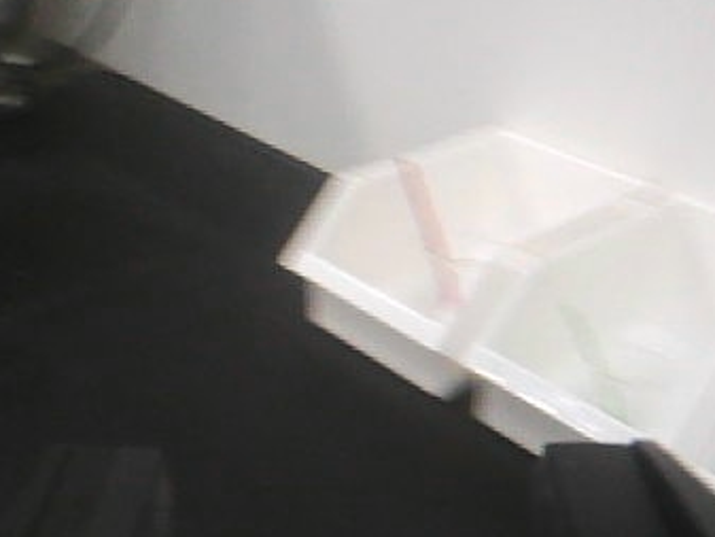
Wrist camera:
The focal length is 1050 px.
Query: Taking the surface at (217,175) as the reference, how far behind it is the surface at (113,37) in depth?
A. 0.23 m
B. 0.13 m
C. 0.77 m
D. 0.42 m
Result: A
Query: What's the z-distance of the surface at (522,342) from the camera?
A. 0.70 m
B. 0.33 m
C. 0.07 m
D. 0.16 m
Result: A
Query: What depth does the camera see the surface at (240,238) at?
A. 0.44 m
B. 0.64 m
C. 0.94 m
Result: C
